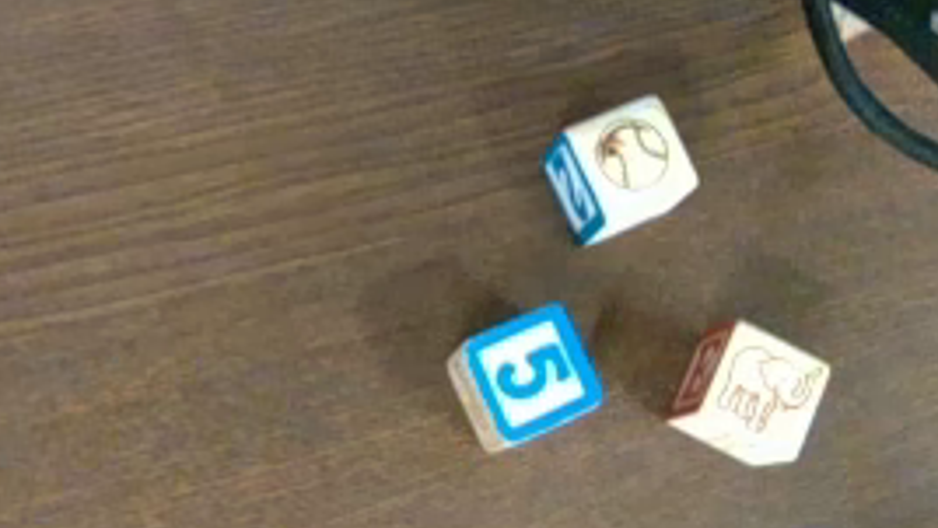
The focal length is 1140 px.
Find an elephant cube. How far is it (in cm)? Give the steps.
Position in the image: (747, 400)
Edge pixels: (725, 448), (778, 341)
Size in the image = √((778 - 725)² + (448 - 341)²) = 119 px
Physical size ≈ 3.3 cm
Distance = focal length × physical size / size in the image = 1140 × 3.3 / 119 = 31.6 cm
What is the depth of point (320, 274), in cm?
32.9
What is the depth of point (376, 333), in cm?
32.9
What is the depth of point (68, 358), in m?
0.31
